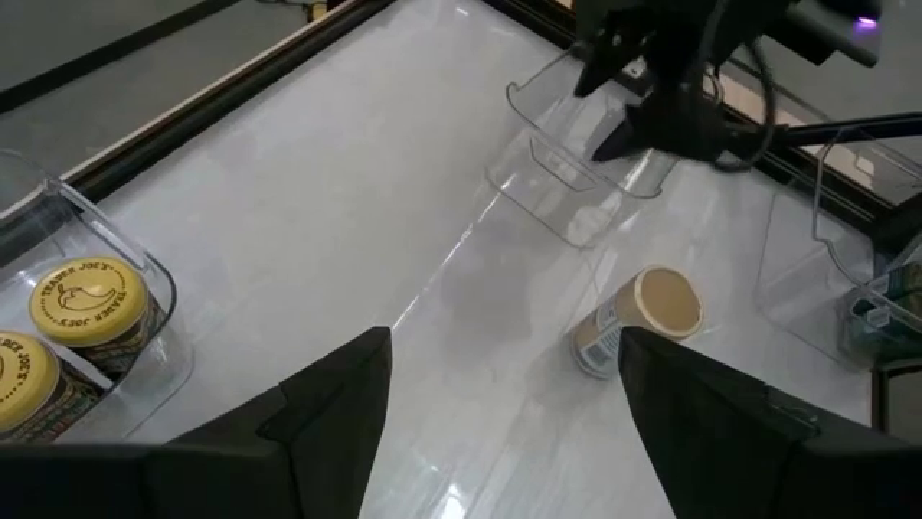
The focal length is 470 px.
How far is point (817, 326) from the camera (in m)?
0.528
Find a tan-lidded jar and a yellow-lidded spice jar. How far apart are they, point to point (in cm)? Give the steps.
Tan-lidded jar: at (654, 303), depth ≈ 34.6 cm
Yellow-lidded spice jar: at (94, 309), depth ≈ 24.1 cm
Gap in the image plane ≈ 33.5 cm
Depth gap = 34.6 − 24.1 = 10.5 cm
Straight-line distance = √(gap in the image plane² + depth gap²) = √(33.5² + 10.5²) = 35.1 cm
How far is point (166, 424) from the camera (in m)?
0.321
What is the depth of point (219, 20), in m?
1.653
